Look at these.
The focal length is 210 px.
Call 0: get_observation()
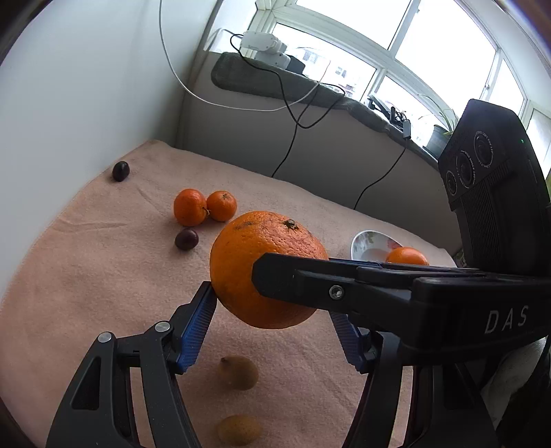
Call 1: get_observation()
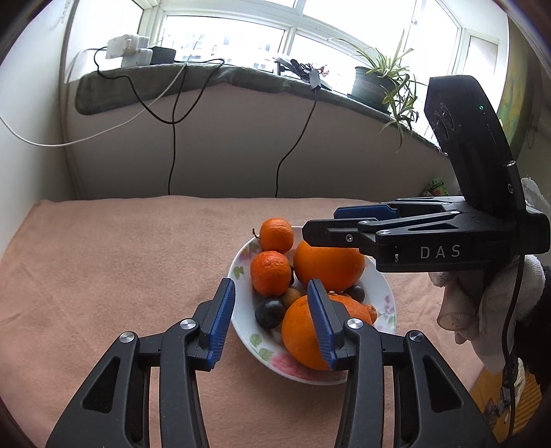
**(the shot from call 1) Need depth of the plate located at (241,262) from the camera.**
19.9 centimeters

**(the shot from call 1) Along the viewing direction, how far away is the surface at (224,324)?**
8.5 centimeters

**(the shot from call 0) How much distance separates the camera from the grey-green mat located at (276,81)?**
36.8 centimeters

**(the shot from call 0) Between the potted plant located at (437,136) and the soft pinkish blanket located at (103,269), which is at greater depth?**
The potted plant

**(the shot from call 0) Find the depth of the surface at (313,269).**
7.7 centimeters

